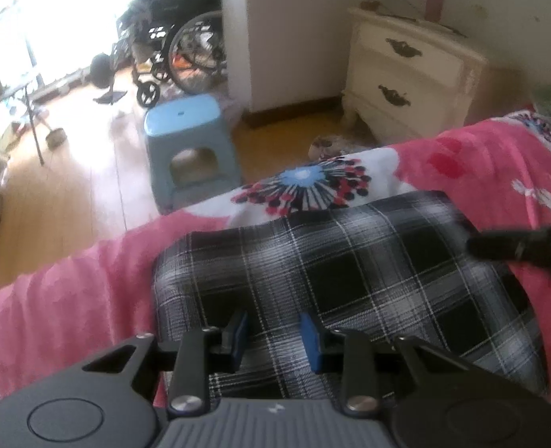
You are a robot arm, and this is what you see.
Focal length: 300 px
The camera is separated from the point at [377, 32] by 82.0 centimeters.
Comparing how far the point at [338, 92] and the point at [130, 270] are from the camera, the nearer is the point at [130, 270].
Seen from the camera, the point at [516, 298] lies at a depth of 14.8 centimeters.
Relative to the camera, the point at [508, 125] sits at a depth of 39.1 centimeters.
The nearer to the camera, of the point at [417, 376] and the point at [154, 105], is the point at [417, 376].
